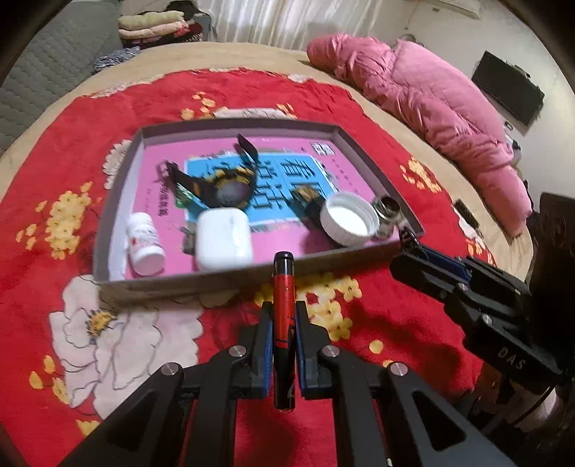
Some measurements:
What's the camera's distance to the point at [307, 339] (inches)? Its depth is about 3.4 in.
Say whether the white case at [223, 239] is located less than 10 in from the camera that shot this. Yes
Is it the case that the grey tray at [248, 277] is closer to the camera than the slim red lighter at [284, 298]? No
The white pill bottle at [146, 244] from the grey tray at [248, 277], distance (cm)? ~7.9 cm
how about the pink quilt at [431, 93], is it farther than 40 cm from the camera Yes
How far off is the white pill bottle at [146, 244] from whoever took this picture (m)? 0.135 m.
